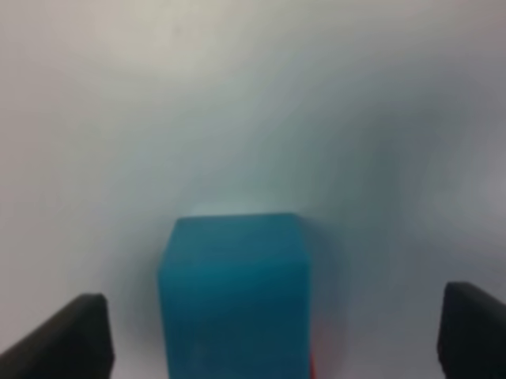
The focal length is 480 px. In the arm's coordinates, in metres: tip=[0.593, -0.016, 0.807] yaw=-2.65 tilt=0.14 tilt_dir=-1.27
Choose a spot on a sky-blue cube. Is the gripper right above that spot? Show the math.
Sky-blue cube: at (233, 300)
Spot straight below the gripper: (264, 309)
Error right in the picture ≈ -0.008 m
Error up in the picture ≈ 0.002 m
Picture right, in the arm's axes = (cos(yaw), sin(yaw)) = (cos(-2.65), sin(-2.65)) = (-0.882, -0.472)
Picture up, in the arm's axes = (-sin(yaw), cos(yaw)) = (0.472, -0.882)
Move = error right * picture right + error up * picture up = -0.008 * (-0.882, -0.472) + 0.002 * (0.472, -0.882) = (0.008, 0.002) m
Goal = tip + move = (0.593, -0.016) + (0.008, 0.002) = (0.601, -0.014) m
Length of the move = sqrt(0.008^2 + 0.002^2) = 0.008 m
Lined up (within 0.02 m)? 0.008 < 0.02, so yes
